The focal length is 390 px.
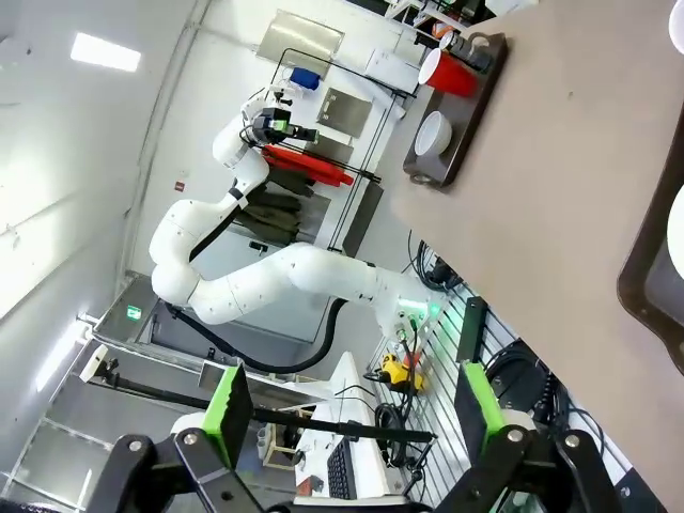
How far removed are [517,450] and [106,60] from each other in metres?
3.86

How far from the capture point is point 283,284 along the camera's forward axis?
3.203 ft

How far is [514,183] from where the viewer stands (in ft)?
1.94

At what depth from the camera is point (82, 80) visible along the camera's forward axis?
8.141 ft

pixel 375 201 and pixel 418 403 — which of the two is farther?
pixel 375 201

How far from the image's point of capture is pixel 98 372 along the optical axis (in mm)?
558

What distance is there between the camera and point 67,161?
2.67 meters

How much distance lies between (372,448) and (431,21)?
359.5cm

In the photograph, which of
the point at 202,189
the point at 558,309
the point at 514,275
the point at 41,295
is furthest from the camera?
the point at 202,189

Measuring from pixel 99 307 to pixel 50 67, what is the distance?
8.930 ft

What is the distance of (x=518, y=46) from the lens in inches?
25.79

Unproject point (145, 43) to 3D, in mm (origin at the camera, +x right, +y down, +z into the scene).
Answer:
(-1999, -2251, 3120)

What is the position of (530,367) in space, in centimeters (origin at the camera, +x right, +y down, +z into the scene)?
(32.5, 17.6, 60.2)

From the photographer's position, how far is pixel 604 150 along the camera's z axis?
0.41 metres

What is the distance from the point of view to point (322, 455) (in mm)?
1187

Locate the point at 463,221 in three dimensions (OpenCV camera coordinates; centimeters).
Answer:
(23.1, -8.3, 71.7)

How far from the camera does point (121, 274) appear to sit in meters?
4.15

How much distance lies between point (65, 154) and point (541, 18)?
11.305 feet

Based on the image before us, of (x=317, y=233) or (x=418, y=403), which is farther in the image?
(x=317, y=233)

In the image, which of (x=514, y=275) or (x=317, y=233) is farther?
(x=317, y=233)

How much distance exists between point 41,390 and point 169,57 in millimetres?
3771

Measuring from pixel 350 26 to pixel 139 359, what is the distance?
4.25m

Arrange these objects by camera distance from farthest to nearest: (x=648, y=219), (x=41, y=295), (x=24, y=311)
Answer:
(x=41, y=295) > (x=24, y=311) > (x=648, y=219)
